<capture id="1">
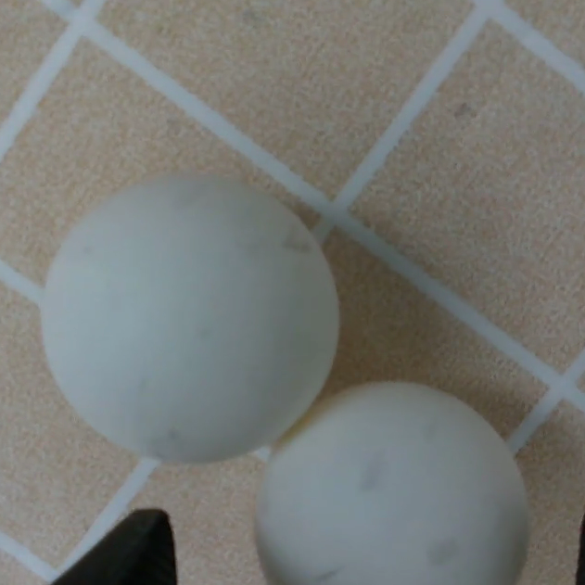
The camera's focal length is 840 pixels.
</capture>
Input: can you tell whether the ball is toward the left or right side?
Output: left
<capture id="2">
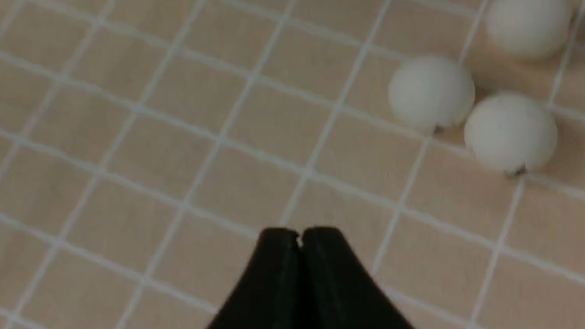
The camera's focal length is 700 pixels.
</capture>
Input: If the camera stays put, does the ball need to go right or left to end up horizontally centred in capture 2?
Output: left
